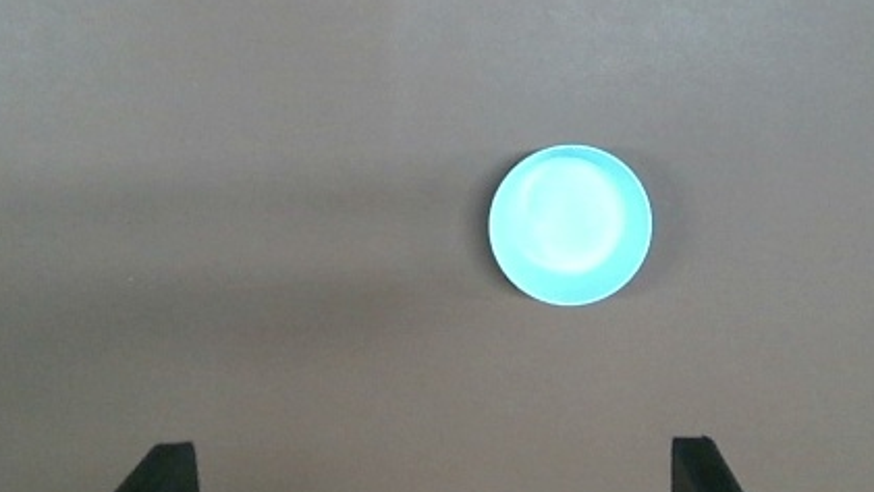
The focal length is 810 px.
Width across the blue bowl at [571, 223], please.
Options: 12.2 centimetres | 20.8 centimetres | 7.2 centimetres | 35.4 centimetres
12.2 centimetres
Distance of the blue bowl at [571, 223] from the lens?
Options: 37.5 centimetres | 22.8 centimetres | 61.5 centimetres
61.5 centimetres
